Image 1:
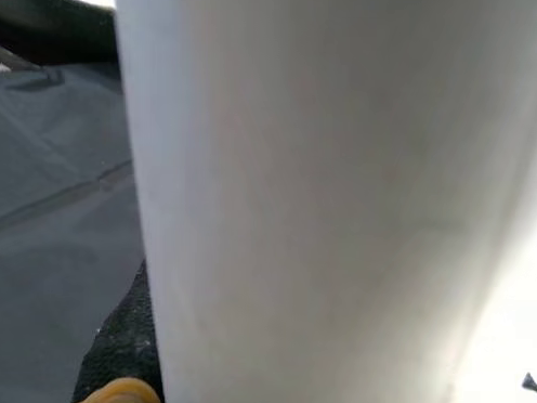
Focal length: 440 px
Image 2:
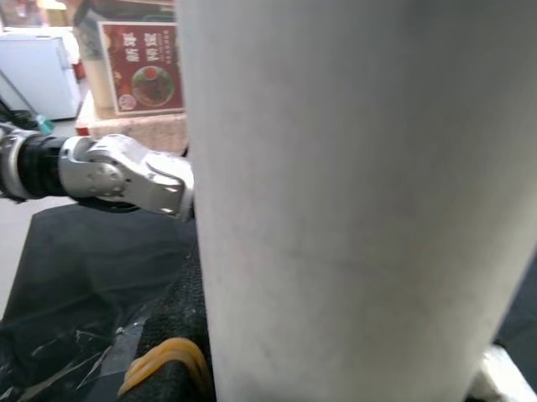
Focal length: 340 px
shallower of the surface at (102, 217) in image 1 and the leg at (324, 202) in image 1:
leg at (324, 202) in image 1
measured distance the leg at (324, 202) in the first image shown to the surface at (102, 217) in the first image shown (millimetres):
329
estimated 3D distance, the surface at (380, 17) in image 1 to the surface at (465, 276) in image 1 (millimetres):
30
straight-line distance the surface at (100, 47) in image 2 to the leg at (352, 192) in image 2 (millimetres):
707
